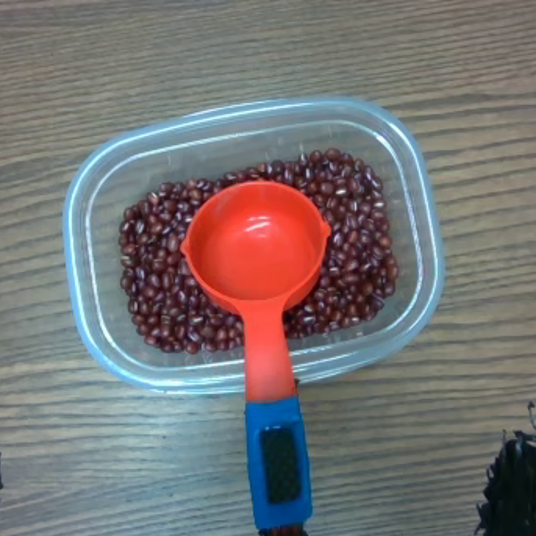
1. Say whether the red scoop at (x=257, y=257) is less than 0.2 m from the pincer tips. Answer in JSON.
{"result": true}
